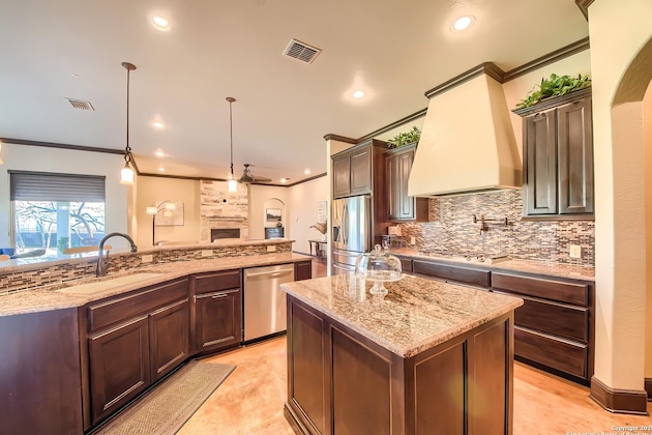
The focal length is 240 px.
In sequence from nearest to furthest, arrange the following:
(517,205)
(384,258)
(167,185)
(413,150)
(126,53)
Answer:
(384,258) < (126,53) < (517,205) < (413,150) < (167,185)

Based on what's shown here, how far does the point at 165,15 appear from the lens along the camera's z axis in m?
1.78

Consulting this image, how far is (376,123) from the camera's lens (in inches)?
156

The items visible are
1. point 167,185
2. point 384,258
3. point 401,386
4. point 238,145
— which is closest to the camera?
point 401,386

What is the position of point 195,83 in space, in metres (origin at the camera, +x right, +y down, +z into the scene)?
(-1.45, -1.48, 2.69)

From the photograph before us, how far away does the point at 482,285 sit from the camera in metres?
2.52

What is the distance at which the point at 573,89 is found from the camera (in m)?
2.09

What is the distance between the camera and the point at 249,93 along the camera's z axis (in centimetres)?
294

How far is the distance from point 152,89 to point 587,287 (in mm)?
4564

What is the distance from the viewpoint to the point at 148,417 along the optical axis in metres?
1.72

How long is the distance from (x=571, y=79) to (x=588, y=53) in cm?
35

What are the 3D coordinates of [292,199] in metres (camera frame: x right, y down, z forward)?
(-1.33, -0.71, 9.57)

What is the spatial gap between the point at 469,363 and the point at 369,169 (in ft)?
9.79

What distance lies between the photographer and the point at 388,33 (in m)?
2.02

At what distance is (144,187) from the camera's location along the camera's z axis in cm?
735

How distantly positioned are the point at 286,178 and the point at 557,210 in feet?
23.7

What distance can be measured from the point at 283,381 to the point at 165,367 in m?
1.03

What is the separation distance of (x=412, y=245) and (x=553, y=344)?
1.95 metres

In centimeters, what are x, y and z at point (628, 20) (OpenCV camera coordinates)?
(198, -129, 162)

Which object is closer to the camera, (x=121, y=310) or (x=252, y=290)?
(x=121, y=310)

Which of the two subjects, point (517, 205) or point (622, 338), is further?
point (517, 205)

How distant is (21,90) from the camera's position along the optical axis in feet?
9.06

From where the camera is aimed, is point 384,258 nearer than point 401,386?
No
